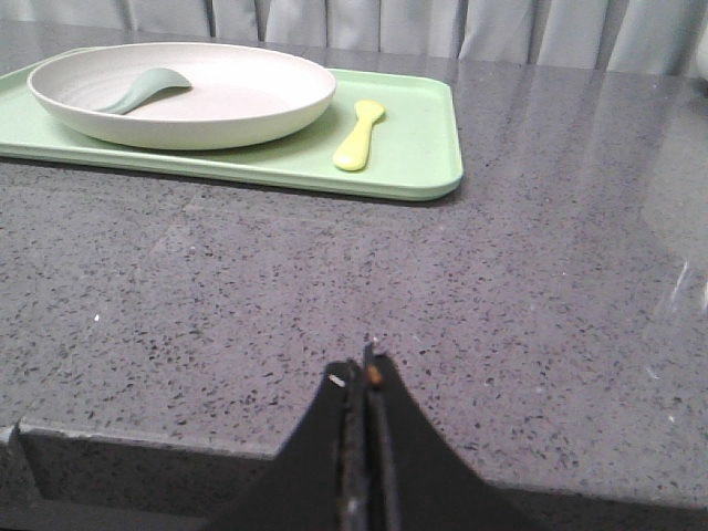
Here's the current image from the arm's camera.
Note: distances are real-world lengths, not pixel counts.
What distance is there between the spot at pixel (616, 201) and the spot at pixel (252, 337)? 26.1 centimeters.
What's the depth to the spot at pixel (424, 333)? 23.0 centimeters.
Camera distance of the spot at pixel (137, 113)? 42.2 centimeters.
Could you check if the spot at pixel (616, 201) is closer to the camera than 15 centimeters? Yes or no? No.
